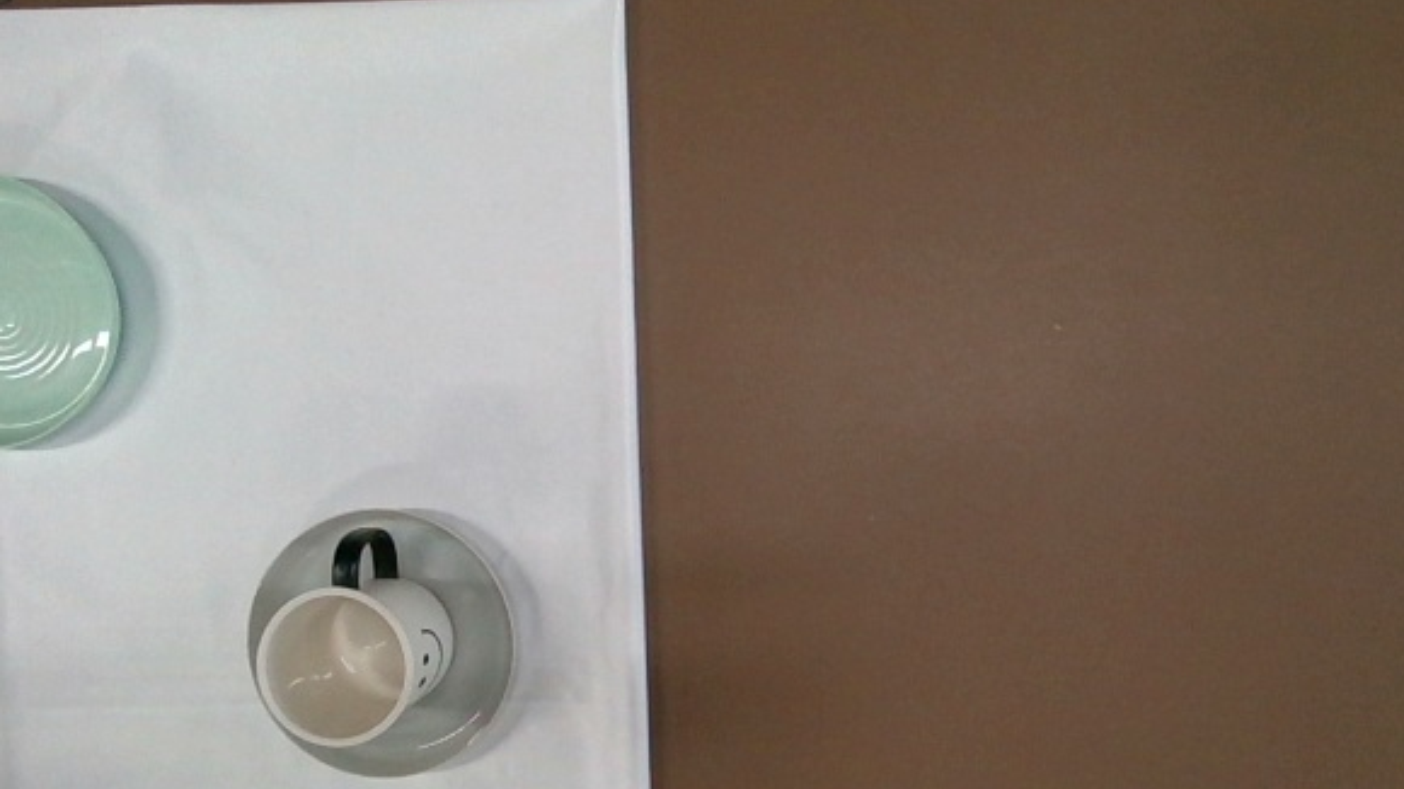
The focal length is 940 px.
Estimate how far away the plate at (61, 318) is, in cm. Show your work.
Actual span ~ 14.8 cm
Edge pixels: (60, 209), (60, 427)
Span in the image = 427 - 209 = 218 px
Depth = focal length * actual span / span in the image = 940 * 14.8 / 218 = 63.8 cm
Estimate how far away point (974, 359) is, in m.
0.630
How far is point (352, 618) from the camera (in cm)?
59.3
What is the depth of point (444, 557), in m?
0.641
